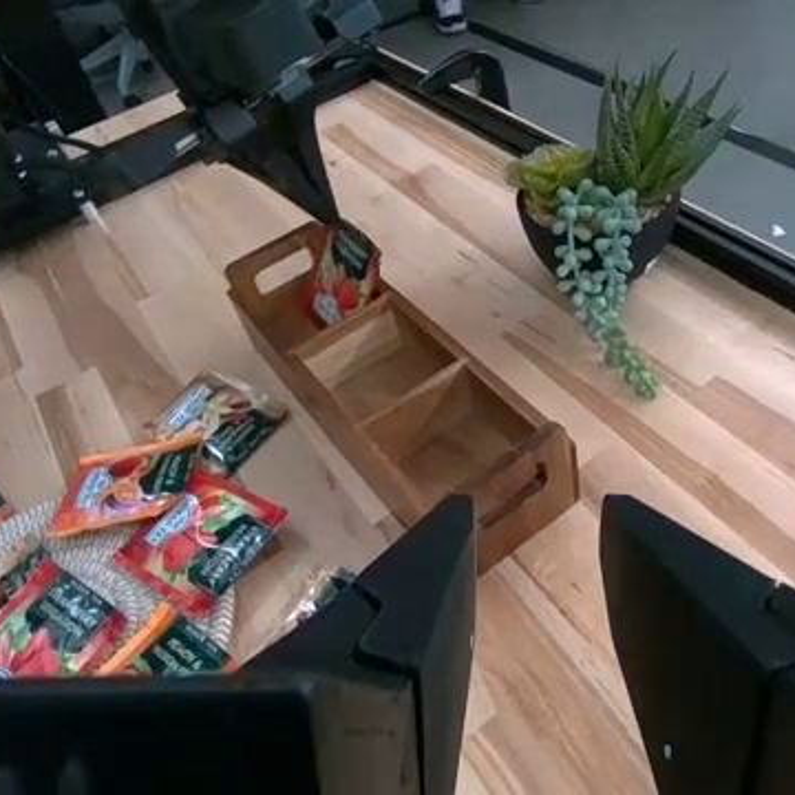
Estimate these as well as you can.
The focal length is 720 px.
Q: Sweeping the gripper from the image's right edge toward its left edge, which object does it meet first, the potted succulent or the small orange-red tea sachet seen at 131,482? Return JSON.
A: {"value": "the potted succulent"}
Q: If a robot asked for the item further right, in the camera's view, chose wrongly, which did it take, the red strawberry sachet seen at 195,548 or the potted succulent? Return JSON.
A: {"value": "the red strawberry sachet"}
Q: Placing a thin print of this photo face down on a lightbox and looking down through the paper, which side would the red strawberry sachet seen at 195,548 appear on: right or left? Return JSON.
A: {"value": "right"}
